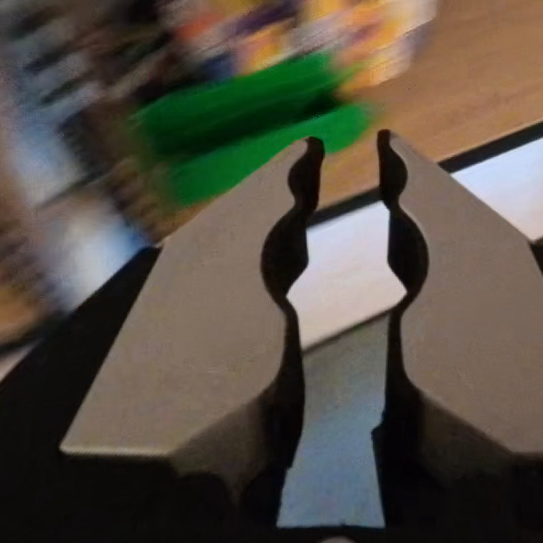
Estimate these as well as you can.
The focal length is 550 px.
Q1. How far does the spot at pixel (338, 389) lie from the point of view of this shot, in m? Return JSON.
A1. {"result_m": 1.275}

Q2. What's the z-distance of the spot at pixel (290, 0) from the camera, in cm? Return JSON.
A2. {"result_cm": 65.3}

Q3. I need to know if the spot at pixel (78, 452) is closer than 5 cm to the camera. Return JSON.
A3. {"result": false}

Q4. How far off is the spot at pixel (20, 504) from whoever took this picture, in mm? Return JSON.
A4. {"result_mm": 69}

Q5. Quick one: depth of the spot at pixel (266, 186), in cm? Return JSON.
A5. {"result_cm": 11.1}

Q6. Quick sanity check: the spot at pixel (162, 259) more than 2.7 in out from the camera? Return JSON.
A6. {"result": true}

